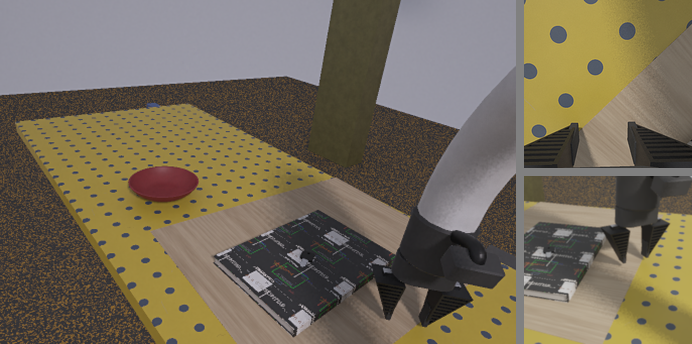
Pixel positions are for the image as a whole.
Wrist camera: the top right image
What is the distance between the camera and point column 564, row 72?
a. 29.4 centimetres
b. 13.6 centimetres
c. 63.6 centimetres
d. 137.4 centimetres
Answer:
b
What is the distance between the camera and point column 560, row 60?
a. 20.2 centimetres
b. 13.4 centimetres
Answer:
b
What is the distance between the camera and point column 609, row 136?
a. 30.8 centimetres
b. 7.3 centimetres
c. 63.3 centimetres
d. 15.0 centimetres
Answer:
d
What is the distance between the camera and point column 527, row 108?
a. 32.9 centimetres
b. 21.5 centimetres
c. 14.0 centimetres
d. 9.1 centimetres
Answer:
c
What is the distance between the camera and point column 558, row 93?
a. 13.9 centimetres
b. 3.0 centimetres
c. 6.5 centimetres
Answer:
a
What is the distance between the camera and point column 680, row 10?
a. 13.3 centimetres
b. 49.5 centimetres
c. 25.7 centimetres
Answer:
a
